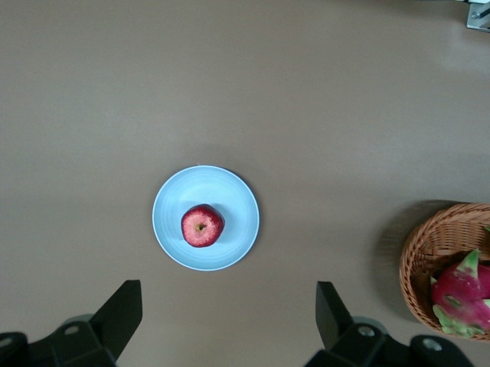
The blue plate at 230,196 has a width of 20.0 centimeters.
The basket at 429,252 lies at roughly 55.8 centimeters from the camera.
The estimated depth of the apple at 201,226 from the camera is 49.5 centimeters.
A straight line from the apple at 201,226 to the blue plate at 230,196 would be 9.4 centimeters long.
